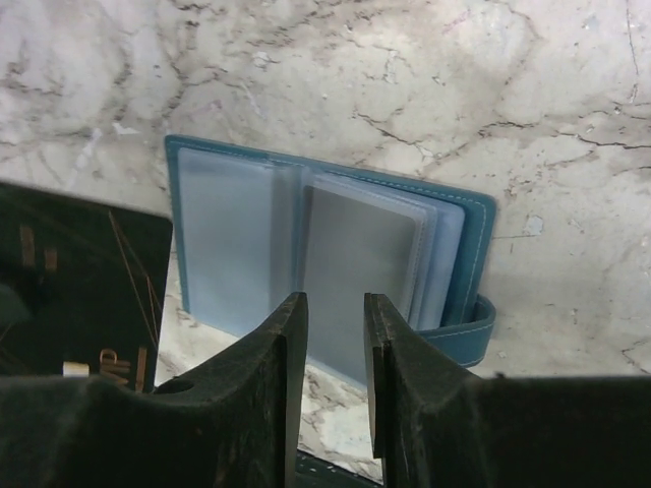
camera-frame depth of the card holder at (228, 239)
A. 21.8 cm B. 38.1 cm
A
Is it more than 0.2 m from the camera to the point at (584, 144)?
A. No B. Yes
A
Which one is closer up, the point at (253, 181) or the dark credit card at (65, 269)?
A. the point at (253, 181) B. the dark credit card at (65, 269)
B
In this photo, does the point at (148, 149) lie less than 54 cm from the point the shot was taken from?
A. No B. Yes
B
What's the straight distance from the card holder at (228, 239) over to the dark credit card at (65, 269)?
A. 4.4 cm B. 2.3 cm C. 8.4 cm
C
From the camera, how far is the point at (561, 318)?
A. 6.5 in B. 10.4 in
A
